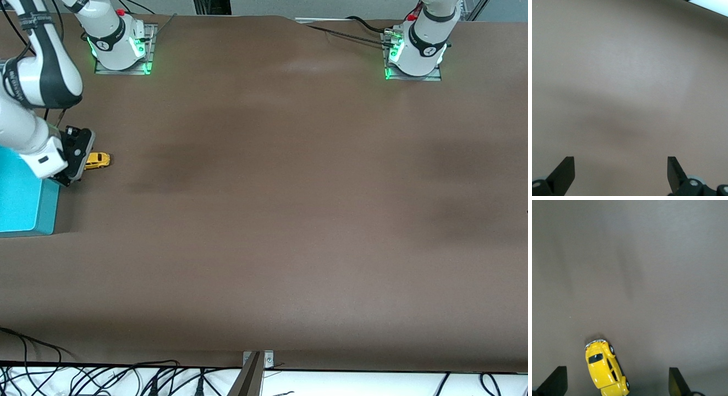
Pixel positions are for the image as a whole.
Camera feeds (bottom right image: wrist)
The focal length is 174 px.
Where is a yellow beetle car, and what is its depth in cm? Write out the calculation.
Location: (605, 368)
Opposite edges: (591, 376), (618, 364)
Span in pixels = sqrt((618 - 591)^2 + (376 - 364)^2) = 30 px
Actual span ≈ 4.9 cm
Distance from the camera = focal length * actual span / span in pixels = 174 * 4.9 / 30 = 28.4 cm
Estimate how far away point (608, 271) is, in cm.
27.9
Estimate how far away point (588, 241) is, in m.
0.28
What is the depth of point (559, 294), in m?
0.29
